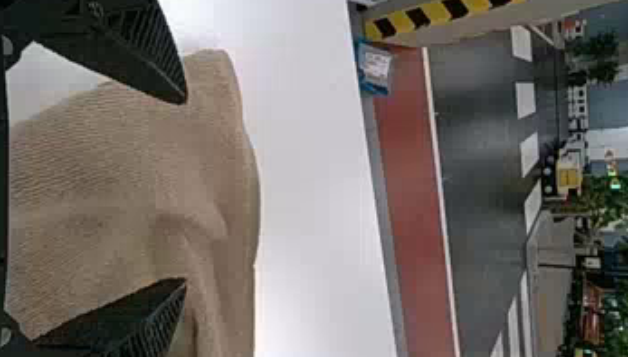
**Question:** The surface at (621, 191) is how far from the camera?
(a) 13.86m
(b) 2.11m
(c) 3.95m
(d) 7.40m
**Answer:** d

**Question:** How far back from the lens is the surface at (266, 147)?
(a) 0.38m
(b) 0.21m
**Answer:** a

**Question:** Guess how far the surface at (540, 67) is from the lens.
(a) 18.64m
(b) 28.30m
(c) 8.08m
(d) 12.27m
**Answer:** c

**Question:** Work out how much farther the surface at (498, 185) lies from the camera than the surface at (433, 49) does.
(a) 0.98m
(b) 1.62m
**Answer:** b

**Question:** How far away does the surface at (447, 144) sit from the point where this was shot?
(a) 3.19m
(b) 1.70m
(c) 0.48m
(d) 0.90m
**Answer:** a

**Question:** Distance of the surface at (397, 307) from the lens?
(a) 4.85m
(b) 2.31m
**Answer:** b

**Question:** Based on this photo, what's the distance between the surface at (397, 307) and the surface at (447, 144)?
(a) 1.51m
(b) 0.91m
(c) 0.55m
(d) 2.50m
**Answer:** a

